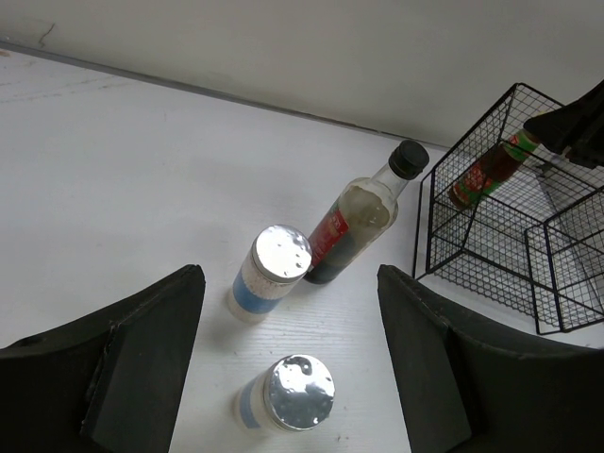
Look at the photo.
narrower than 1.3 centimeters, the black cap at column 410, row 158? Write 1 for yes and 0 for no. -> 0
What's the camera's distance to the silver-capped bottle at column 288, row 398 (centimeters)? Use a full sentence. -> The silver-capped bottle at column 288, row 398 sits 28.1 centimeters from the camera.
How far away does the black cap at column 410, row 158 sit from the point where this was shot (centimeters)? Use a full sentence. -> The distance from the camera to the black cap at column 410, row 158 is 32.1 centimeters.
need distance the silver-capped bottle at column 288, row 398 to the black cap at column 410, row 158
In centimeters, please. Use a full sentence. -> Measured point to point, the silver-capped bottle at column 288, row 398 and the black cap at column 410, row 158 are 22.2 centimeters apart.
